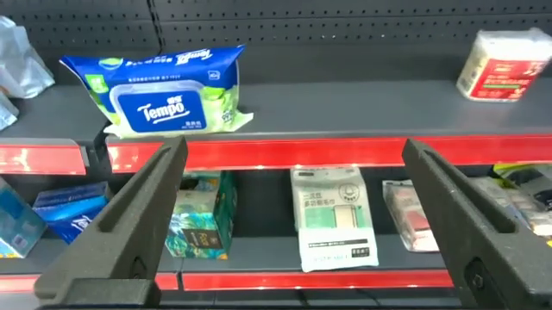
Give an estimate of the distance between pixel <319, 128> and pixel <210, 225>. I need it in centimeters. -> 33.0 cm
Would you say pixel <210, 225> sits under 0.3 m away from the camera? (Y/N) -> N
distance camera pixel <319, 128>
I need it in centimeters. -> 37.7 cm
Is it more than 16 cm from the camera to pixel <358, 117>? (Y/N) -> Y
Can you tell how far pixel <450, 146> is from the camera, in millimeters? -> 369 mm
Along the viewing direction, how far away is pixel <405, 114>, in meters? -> 0.392 m
